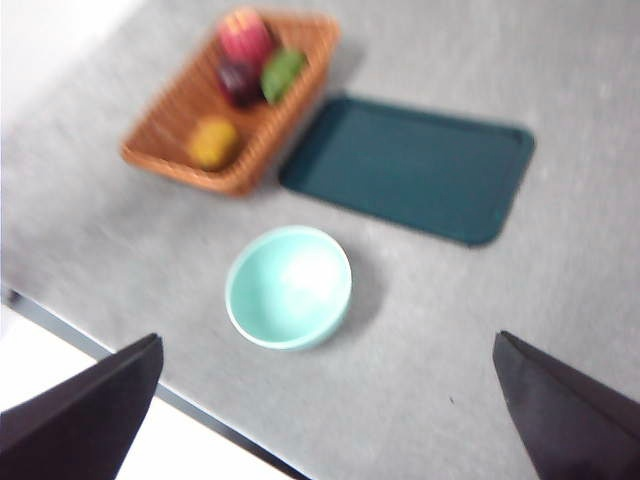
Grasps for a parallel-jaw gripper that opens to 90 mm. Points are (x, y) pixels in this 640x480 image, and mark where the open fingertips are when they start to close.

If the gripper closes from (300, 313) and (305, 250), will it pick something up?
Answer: No

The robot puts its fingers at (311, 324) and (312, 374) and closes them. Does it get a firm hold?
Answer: Yes

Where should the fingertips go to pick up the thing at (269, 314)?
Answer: [[235, 340], [286, 304]]

